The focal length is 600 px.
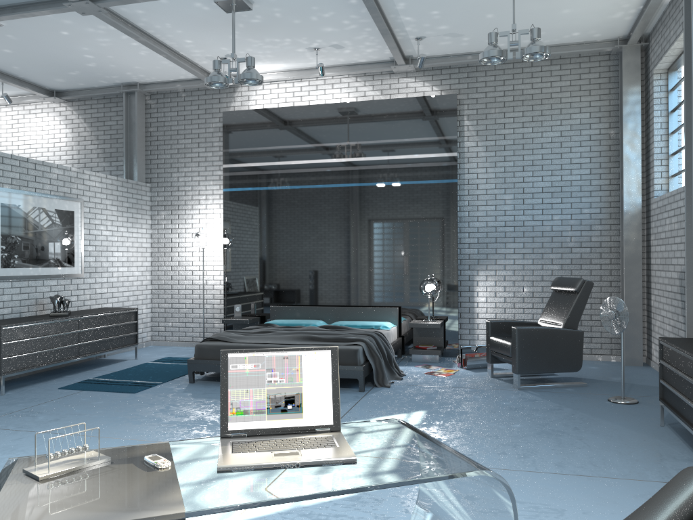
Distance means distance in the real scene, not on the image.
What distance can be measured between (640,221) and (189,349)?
6331 millimetres

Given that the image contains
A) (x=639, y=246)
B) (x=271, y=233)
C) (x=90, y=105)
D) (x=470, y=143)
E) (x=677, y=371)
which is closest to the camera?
(x=677, y=371)

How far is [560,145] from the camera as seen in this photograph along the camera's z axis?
777cm

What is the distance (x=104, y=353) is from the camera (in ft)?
24.1

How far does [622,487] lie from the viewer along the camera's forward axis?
11.1ft

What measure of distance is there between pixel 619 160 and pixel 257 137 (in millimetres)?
4895

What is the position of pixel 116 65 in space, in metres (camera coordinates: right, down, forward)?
(-3.16, -2.68, 8.25)

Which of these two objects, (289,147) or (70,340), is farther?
(289,147)

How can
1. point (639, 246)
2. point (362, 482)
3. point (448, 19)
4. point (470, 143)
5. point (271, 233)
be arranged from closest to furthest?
point (362, 482) → point (448, 19) → point (639, 246) → point (470, 143) → point (271, 233)

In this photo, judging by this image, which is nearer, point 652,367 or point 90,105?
point 652,367

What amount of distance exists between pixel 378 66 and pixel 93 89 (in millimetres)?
4502

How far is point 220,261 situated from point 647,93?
20.2 ft

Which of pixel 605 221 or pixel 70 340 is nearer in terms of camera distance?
pixel 70 340

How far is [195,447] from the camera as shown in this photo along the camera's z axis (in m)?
1.83

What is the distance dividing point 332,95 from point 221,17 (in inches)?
89.1

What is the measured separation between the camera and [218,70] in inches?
246

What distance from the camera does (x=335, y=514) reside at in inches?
120

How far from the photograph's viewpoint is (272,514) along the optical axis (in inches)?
120

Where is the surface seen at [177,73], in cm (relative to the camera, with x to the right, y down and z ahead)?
(-243, -268, 863)

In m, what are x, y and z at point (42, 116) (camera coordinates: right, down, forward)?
(-4.98, -2.34, 9.82)

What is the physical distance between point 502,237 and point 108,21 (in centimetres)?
537

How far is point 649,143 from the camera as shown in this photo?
7257 mm

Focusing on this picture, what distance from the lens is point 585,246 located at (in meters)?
7.68
